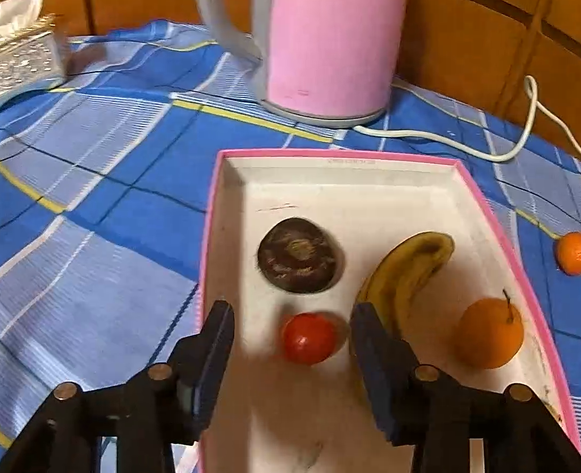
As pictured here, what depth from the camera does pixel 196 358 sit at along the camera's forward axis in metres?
0.091

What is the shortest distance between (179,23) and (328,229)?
18.54 inches

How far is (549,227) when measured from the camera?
245mm

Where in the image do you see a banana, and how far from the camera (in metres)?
(406,273), 0.166 metres

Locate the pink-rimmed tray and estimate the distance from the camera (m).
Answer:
(348,177), 0.235 m

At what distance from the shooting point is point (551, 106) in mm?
340

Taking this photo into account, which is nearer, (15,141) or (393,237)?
(393,237)

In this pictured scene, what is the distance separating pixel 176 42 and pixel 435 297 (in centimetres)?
47.8

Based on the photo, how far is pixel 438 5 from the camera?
12.29 inches

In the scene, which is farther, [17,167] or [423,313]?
[17,167]

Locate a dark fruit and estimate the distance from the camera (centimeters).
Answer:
[300,254], 17.2 centimeters

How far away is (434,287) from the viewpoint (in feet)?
0.626

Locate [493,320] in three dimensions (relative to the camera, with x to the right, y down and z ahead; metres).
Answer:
(0.105, 0.045, 0.142)

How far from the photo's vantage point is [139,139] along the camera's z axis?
266 mm

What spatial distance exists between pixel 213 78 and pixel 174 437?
0.369m

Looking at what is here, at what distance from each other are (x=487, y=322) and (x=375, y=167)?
13.5cm

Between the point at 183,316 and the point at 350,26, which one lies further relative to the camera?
the point at 350,26

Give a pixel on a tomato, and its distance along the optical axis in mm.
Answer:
[309, 338], 144 mm

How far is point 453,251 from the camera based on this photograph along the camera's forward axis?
0.210m

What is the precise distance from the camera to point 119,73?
34.9 centimetres

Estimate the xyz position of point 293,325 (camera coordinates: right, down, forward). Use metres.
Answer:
(0.001, 0.041, 0.148)
